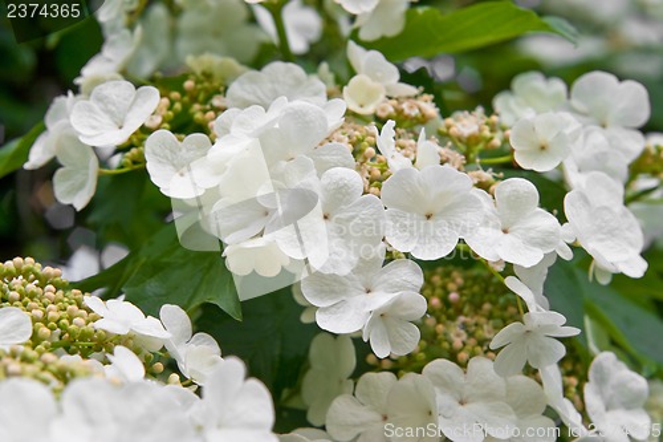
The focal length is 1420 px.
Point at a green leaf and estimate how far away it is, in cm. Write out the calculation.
Location: (170, 276)
Opposite edges: (74, 284), (234, 283)
Apparent size = sqrt((234 - 74)^2 + (284 - 283)^2) = 160 px
Actual size ≈ 3.5 cm
Depth = focal length * actual size / apparent size = 1420 * 3.5 / 160 = 31.1 cm
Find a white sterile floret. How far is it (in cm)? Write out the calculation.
Location: (360, 291)
Opposite edges: (316, 305), (421, 270)
Apparent size = sqrt((421 - 316)^2 + (305 - 270)^2) = 111 px
Actual size ≈ 2.2 cm
Depth = focal length * actual size / apparent size = 1420 * 2.2 / 111 = 28.1 cm
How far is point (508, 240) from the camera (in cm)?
29.6
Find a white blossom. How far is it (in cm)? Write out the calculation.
Location: (113, 112)
Opposite edges: (76, 130), (158, 90)
Apparent size = sqrt((158 - 76)^2 + (130 - 90)^2) = 91 px
Actual size ≈ 2.1 cm
Depth = focal length * actual size / apparent size = 1420 * 2.1 / 91 = 32.8 cm
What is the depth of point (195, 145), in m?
0.308
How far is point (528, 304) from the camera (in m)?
0.293
